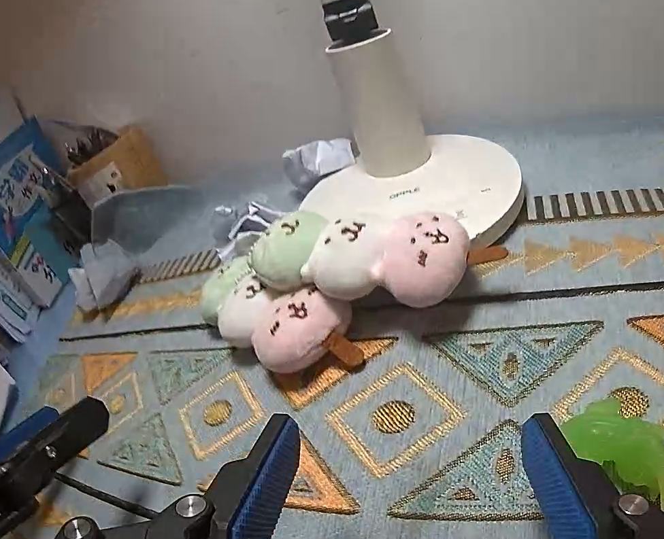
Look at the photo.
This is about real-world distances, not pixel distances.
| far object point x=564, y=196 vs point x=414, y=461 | point x=564, y=196 |
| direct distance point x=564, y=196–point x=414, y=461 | 192 mm |
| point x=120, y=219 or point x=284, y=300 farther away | point x=120, y=219 |
